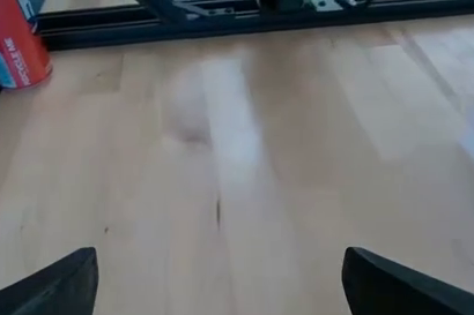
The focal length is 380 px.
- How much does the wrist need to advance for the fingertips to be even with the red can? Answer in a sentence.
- The red can is 12.5 inches ahead.
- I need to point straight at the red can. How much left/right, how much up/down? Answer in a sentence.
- Move 7.6 inches left and 3.1 inches up.
